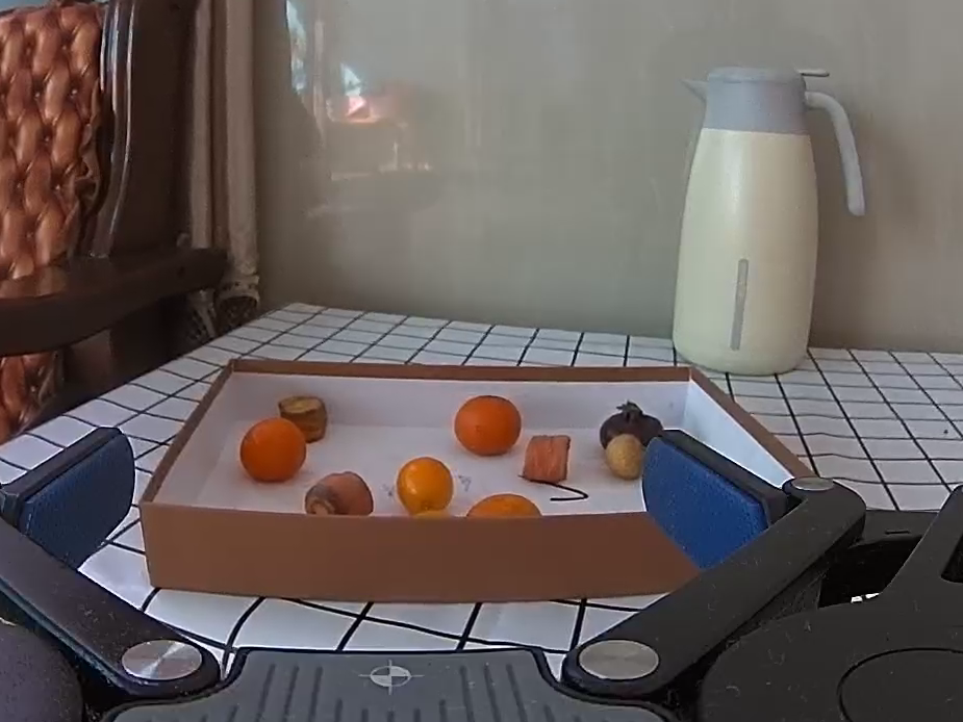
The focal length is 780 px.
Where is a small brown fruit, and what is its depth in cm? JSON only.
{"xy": [341, 494], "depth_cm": 39.7}
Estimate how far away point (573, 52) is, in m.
0.815
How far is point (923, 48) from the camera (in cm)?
68.0
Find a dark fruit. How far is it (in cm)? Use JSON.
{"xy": [631, 419], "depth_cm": 49.2}
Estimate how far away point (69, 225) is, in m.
0.777
